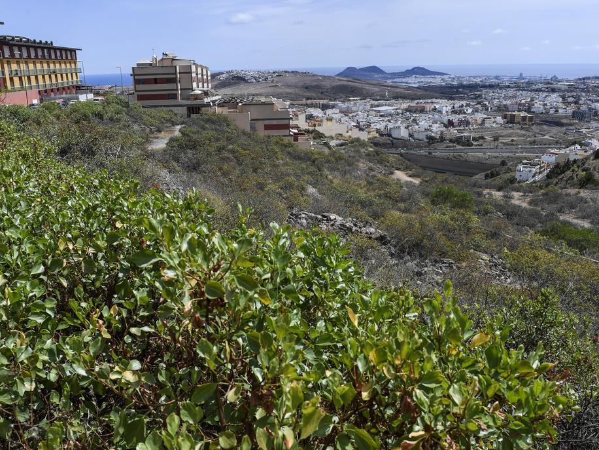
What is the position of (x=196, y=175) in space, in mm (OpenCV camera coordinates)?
(-3657, -1732, 15990)

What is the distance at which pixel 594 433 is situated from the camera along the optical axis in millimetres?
3486

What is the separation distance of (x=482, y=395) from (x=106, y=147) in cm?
1446

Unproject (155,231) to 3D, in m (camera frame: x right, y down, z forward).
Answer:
(-0.49, 0.02, 1.54)

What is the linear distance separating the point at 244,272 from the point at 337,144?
4283cm

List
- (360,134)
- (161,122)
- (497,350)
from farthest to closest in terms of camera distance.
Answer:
(360,134) > (161,122) > (497,350)

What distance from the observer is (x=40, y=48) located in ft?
162

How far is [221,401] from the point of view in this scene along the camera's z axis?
1533 millimetres

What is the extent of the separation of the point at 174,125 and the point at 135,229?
92.5ft

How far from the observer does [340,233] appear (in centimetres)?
1165

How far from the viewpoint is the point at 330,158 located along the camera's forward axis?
29362 mm

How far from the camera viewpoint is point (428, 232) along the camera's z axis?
12.3 m

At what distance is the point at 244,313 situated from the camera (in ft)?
5.16

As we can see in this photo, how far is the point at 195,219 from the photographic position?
282cm

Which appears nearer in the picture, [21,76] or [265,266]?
[265,266]

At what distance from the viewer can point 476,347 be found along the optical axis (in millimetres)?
1973

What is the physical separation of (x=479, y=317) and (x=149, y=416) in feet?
14.6

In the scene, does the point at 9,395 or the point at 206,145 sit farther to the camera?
the point at 206,145

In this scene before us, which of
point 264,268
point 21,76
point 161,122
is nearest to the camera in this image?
point 264,268

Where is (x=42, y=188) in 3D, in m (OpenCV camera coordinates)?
(-2.11, -0.30, 3.69)

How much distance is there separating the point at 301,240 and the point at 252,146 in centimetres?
2256

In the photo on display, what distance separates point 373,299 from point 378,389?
0.57 metres
